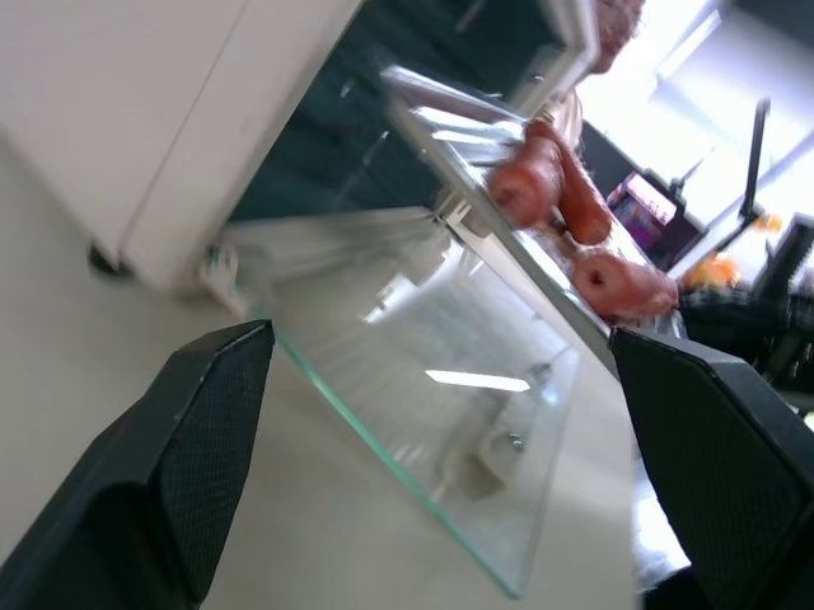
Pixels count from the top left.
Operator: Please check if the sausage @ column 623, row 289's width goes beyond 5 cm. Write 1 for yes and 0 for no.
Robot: 0
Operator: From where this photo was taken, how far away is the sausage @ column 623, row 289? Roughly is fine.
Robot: about 18 cm
